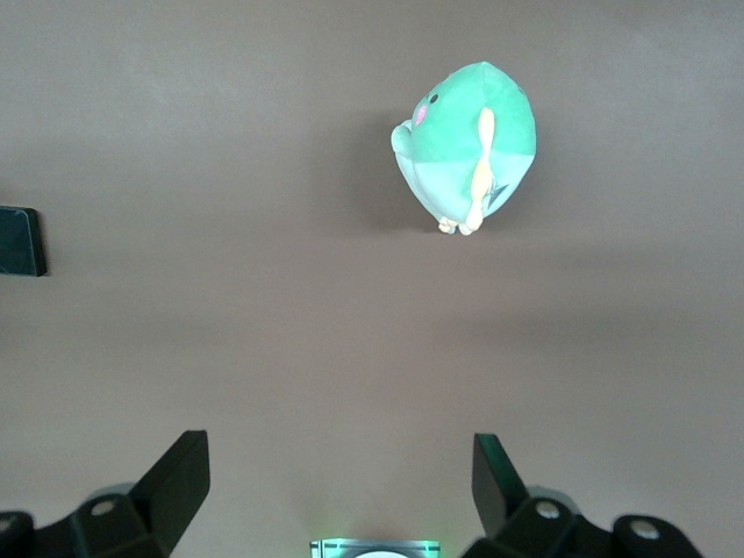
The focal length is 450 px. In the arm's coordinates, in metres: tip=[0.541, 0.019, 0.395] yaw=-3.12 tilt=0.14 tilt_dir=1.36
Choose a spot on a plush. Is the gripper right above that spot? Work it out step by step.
Plush: pixel (466, 145)
Where the gripper would land: (373, 248)
Error right in the picture ≈ 0.077 m
Error up in the picture ≈ 0.112 m
Picture right, in the arm's axes = (cos(yaw), sin(yaw)) = (cos(-3.12), sin(-3.12)) = (-1.000, -0.022)
Picture up, in the arm's axes = (-sin(yaw), cos(yaw)) = (0.022, -1.000)
Move = error right × picture right + error up × picture up = 0.077 × (-1.000, -0.022) + 0.112 × (0.022, -1.000) = (-0.075, -0.114) m
Target = tip + move = (0.541, 0.019) + (-0.075, -0.114) = (0.466, -0.095) m
Distance to move = √((-0.075)² + (-0.114)²) = 0.136 m
Lined up (within 0.02 m)? 0.136 ≥ 0.02, so no
